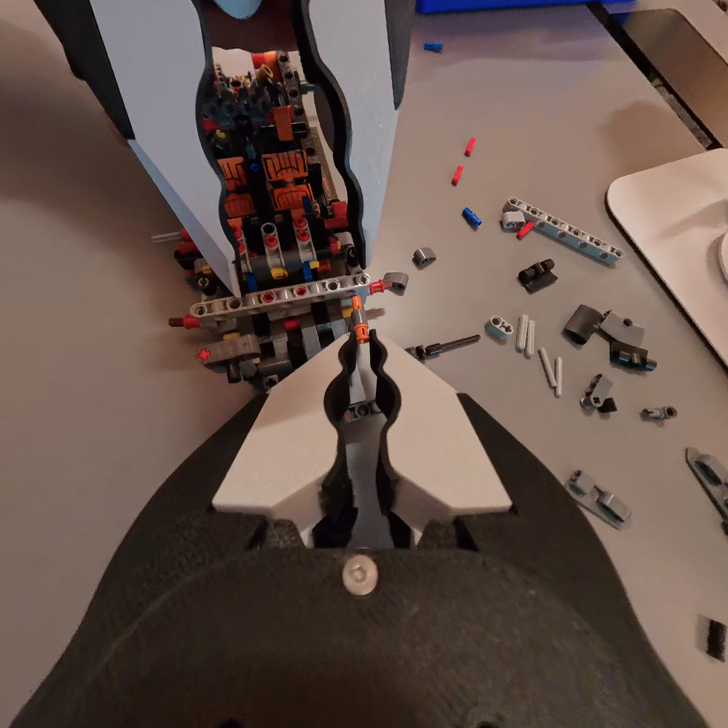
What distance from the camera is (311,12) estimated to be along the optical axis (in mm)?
91

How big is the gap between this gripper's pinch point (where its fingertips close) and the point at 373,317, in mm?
34

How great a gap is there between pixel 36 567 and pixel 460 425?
18.4 centimetres

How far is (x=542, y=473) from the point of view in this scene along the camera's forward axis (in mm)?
71

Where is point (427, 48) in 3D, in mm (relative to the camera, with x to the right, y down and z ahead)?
(55, -271, 263)

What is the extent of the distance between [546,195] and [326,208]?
0.570ft

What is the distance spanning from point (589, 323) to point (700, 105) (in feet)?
0.965

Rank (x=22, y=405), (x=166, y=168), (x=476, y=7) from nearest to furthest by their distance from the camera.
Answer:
(x=166, y=168), (x=22, y=405), (x=476, y=7)

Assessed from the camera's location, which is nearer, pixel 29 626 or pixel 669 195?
pixel 29 626

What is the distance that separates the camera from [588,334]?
18.8cm

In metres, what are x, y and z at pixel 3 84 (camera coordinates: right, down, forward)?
(-0.238, -0.184, 0.201)

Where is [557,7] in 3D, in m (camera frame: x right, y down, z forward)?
(0.195, -0.361, 0.309)

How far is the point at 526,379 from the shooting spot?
18.2cm

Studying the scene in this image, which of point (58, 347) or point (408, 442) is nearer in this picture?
point (408, 442)

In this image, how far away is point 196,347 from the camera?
6.49 inches

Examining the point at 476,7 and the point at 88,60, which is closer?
the point at 88,60

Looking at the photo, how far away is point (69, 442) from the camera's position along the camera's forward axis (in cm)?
14.4

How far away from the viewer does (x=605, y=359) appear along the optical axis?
192 mm

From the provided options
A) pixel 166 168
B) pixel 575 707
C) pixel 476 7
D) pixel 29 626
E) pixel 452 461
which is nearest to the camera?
pixel 575 707

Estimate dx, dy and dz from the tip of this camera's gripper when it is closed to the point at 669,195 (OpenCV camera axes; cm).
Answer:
(23.8, -11.7, 8.6)

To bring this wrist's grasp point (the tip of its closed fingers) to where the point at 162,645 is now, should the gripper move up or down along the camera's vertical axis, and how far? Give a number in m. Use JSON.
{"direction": "down", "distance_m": 0.054}

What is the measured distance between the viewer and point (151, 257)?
177mm

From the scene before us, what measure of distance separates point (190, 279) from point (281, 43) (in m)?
0.117

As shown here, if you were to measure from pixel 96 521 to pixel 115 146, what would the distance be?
223mm

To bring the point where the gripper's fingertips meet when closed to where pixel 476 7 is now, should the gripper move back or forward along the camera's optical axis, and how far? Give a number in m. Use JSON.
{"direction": "forward", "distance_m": 0.132}

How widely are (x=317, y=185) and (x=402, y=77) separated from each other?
0.074 m

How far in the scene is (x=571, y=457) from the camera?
170 millimetres
